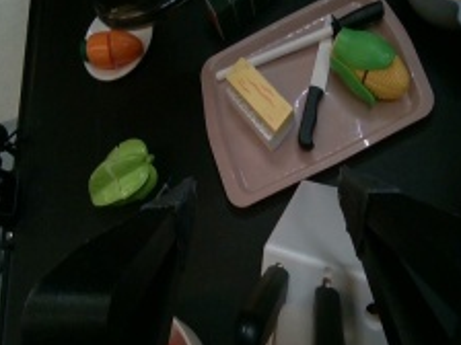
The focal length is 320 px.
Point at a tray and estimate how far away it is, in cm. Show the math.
Location: (250, 173)
Opposite edges: (210, 140), (407, 41)
Size in pixels = √((407 - 210)² + (140 - 41)²) = 220 px
Real size ≈ 22.0 cm
Depth = focal length × real size / size in pixels = 320 × 22.0 / 220 = 32.0 cm
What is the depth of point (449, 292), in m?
0.077
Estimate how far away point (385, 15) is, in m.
0.351
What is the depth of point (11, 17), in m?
0.527
